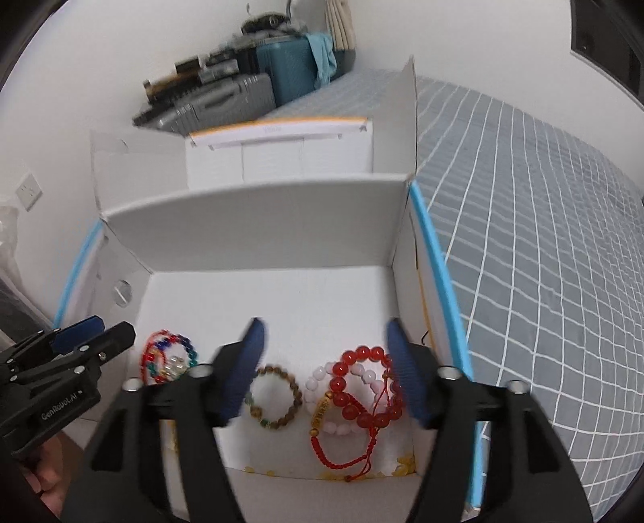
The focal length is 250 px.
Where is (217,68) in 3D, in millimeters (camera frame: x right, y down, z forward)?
(-360, -628, 560)

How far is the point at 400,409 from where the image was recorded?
175 mm

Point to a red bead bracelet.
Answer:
(362, 353)

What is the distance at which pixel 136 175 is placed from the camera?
0.25 metres

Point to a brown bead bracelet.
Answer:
(298, 398)

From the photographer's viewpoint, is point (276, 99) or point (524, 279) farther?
point (276, 99)

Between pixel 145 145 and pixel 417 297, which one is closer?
pixel 417 297

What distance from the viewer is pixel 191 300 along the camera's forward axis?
10.34 inches

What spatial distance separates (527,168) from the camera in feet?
1.48

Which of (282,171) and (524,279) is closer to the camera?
(524,279)

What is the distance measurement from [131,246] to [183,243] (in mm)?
87

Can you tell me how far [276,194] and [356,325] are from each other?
0.14m

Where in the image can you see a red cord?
(322, 455)

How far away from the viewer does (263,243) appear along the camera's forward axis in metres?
0.24

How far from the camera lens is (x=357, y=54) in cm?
86.0

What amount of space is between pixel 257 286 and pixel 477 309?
0.814 feet

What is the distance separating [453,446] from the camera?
0.04 metres

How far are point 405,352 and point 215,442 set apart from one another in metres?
0.07

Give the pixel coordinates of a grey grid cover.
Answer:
(543, 262)

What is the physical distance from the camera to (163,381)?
0.20 m

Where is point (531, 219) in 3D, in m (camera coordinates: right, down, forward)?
(0.369, -0.078, 0.334)
